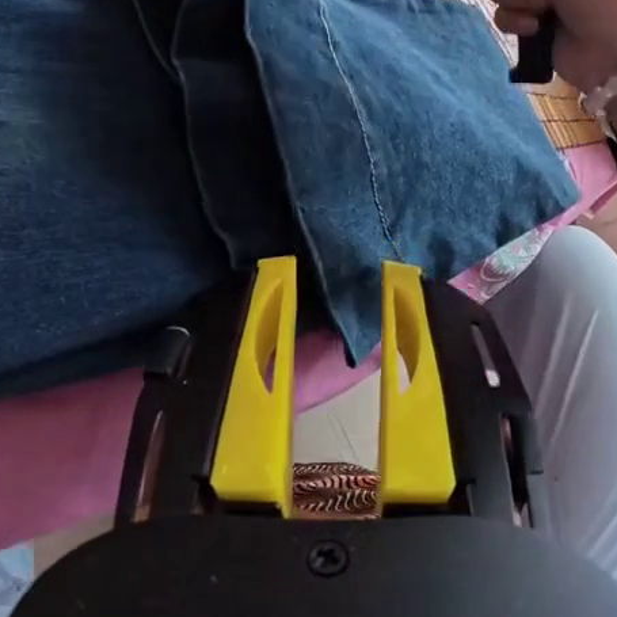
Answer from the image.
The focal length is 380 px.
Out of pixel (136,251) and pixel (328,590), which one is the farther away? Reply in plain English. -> Between pixel (136,251) and pixel (328,590), the object deeper in the scene is pixel (136,251).
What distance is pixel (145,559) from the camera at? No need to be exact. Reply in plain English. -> Pixel (145,559) appears at a camera distance of 5 centimetres.
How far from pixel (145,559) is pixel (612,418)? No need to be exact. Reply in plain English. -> The real-world distance between pixel (612,418) and pixel (145,559) is approximately 34 centimetres.
